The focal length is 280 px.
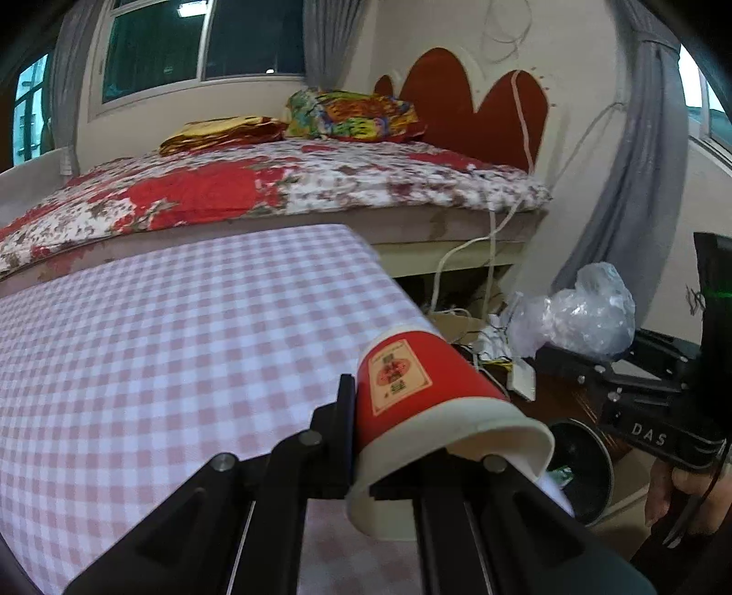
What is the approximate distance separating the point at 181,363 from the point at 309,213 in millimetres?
344

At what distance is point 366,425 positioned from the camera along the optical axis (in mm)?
84

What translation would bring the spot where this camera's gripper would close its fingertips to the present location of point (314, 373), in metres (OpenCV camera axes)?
(-0.035, 0.016, 0.094)

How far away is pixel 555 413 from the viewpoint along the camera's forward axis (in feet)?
2.269

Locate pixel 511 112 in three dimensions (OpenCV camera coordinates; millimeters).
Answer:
(543, -702, 686)

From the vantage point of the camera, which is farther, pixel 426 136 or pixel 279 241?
pixel 426 136

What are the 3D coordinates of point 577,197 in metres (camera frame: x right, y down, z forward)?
(0.690, -0.359, 0.620)

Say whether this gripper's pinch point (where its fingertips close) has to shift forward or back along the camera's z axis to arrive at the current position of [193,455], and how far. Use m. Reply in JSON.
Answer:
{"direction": "forward", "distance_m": 0.024}

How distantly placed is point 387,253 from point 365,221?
0.365 ft

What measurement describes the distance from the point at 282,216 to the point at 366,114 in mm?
992

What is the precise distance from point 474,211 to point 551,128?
46.7 centimetres

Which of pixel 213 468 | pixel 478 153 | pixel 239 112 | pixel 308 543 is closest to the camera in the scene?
pixel 213 468

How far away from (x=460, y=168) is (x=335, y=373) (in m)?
0.702

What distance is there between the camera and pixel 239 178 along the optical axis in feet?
1.398

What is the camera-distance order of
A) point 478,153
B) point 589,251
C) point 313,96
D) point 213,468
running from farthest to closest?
1. point 313,96
2. point 478,153
3. point 589,251
4. point 213,468

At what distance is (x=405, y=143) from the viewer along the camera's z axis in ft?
3.770

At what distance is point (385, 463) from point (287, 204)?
461 mm

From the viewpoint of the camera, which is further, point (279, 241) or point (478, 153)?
point (478, 153)

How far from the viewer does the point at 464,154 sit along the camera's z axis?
3.146 ft

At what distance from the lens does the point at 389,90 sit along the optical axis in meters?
1.310

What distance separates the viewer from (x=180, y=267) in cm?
33.1

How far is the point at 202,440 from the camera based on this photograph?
0.540 ft

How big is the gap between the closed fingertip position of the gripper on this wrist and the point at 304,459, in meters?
0.064

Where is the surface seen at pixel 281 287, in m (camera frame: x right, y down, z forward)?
(-0.087, -0.029, 0.313)

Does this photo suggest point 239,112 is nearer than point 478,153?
No

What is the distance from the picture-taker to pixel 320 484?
2.45 inches

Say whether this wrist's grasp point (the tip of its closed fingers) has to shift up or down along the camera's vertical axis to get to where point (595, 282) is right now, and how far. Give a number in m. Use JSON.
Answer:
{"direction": "up", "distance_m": 0.054}
